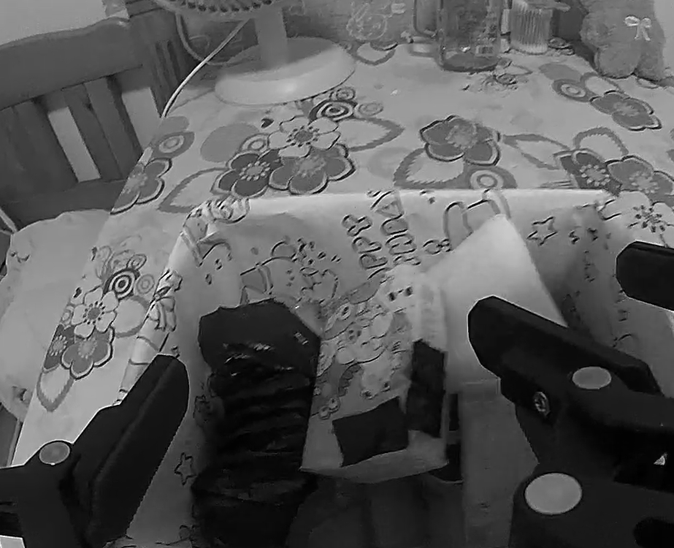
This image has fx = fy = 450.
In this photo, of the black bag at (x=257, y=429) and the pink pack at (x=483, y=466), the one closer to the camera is the pink pack.
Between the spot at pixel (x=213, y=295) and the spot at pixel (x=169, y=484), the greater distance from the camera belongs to the spot at pixel (x=213, y=295).
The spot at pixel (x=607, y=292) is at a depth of 0.173 metres.
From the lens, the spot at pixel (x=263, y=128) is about 0.439 metres away.
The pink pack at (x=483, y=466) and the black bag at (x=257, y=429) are 0.088 metres apart.
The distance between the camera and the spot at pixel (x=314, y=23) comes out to 0.574 metres.
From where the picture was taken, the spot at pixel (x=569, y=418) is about 0.065 metres away.
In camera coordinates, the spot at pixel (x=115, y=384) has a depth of 0.256 metres.
